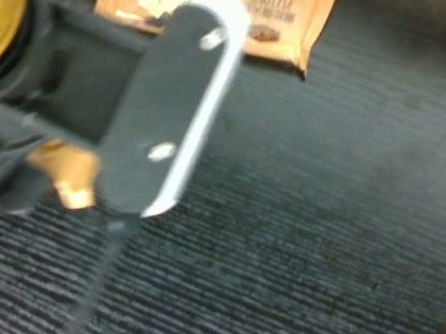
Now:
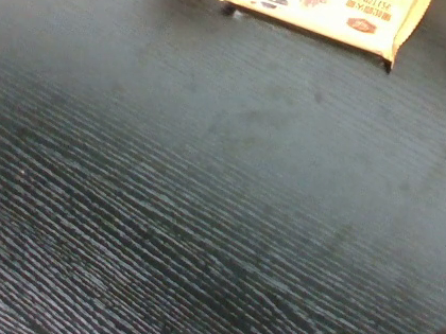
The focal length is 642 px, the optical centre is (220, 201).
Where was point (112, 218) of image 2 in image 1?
[16, 311]
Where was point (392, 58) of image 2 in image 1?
[304, 65]
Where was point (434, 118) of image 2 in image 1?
[362, 128]
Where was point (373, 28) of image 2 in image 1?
[276, 34]
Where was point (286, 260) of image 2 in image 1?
[219, 326]
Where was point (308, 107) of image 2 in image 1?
[218, 139]
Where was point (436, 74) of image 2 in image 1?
[358, 74]
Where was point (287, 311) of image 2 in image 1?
out of view
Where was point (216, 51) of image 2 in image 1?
hidden
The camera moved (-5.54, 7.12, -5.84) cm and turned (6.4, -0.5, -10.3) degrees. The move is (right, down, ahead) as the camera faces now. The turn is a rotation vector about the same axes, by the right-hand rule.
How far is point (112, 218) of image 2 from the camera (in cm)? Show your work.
Same point in image 1: (16, 311)
Lens distortion: small
Corrected for the turn = (16, 311) rotated by (-6.4, 0.5, 10.3) degrees = (-6, 347)
Shift in y = 347 - 218 = 129 px
Pixels from centre = 347 - 201 = 146 px
Depth = (focal length * move down - pixels from centre * move ahead) / shift = (642 * 7.12 - 146 * (-5.84)) / 129 = (4571.04 - (-852.64)) / 129 = 5423.68 / 129 = 42.0 cm
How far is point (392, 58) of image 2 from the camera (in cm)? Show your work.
Same point in image 1: (304, 65)
Lens distortion: small
Corrected for the turn = (304, 65) rotated by (-6.4, 0.5, 10.3) degrees = (325, 155)
Shift in y = 155 - 58 = 97 px
Pixels from centre = 155 - 201 = -46 px
Depth = (focal length * move down - pixels from centre * move ahead) / shift = (642 * 7.12 - (-46) * (-5.84)) / 97 = (4571.04 - 268.64) / 97 = 4302.4 / 97 = 44.4 cm
